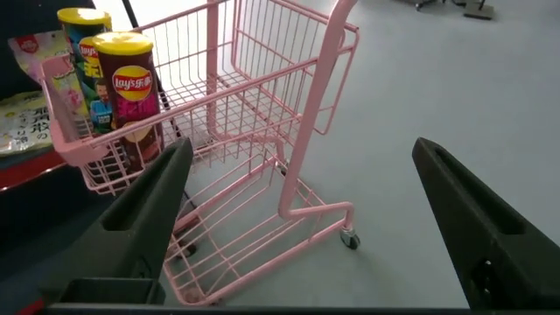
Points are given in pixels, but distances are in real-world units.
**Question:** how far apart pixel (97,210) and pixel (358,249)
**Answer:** 0.90 metres

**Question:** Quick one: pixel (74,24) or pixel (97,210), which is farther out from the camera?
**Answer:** Pixel (97,210)

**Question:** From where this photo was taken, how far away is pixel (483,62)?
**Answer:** 1.95 metres

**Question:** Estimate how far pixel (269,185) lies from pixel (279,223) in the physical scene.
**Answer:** 0.15 metres

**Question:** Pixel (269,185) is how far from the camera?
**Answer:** 1.10 metres

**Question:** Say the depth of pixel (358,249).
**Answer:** 1.02 metres

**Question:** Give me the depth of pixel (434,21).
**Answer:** 2.45 metres

